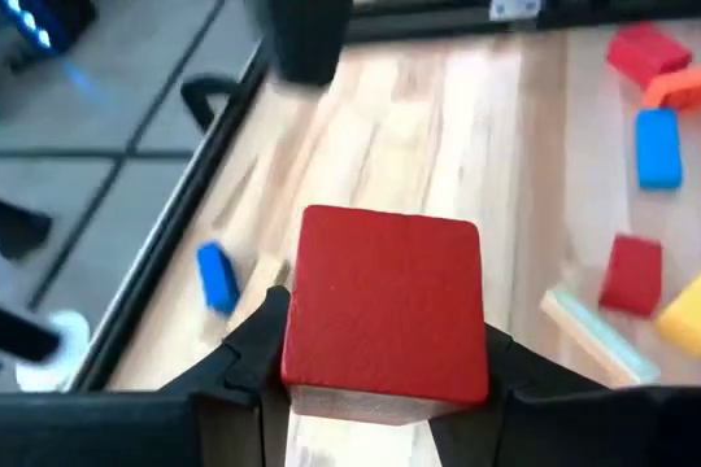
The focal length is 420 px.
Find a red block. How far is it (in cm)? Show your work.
Location: (386, 311)
Edges: (289, 308), (484, 328)
Apparent size = sqrt((484 - 289)^2 + (328 - 308)^2) = 196 px
Physical size: about 3.2 cm
Distance from the camera = focal length * physical size / apparent size = 420 * 3.2 / 196 = 6.9 cm
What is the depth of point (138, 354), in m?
0.386
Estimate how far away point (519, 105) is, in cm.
41.6
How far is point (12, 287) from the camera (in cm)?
177.3
